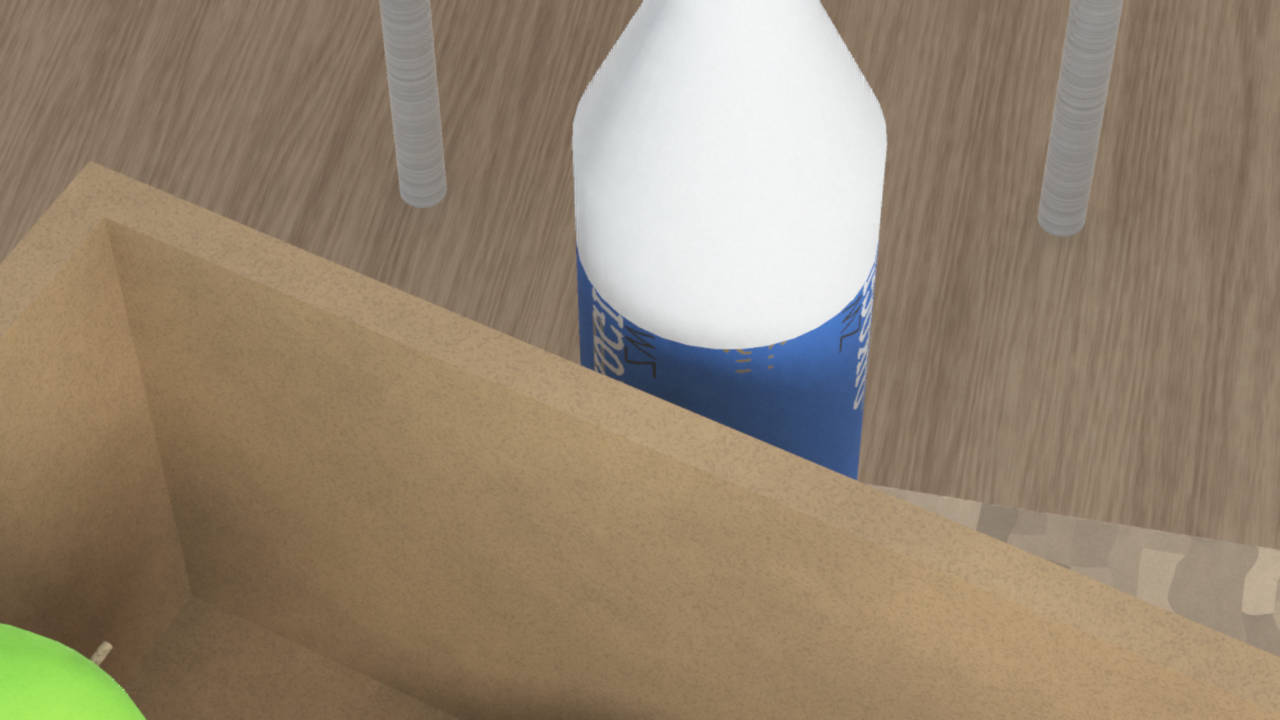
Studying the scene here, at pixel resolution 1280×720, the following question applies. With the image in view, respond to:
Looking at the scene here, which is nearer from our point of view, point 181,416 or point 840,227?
point 840,227

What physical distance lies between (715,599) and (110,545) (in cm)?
17.9

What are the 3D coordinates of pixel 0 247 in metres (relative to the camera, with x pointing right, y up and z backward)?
(-0.377, 0.066, -1.716)

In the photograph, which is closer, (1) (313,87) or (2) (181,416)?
(2) (181,416)

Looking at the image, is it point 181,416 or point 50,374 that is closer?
point 50,374

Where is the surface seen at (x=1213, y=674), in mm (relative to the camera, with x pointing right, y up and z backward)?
(124, -68, -627)

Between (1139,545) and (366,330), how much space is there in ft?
0.901

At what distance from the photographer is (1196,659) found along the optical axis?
629 mm

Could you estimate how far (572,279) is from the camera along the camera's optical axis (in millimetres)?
1698

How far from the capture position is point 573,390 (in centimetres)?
67.5

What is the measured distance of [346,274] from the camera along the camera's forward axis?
697mm

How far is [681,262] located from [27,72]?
1.194 m

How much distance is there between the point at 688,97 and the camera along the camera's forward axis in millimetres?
663

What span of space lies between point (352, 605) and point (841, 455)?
0.141m

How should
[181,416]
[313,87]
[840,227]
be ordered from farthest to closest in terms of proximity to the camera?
[313,87], [181,416], [840,227]

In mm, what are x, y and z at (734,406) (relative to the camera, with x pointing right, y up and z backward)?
(24, -12, -726)

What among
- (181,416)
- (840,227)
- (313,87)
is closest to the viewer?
(840,227)

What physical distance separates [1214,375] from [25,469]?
1046mm

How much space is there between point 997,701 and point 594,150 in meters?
0.160

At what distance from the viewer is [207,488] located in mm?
787

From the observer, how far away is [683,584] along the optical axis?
0.702m

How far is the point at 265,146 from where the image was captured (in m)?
1.764

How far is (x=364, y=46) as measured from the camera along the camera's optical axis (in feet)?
5.954
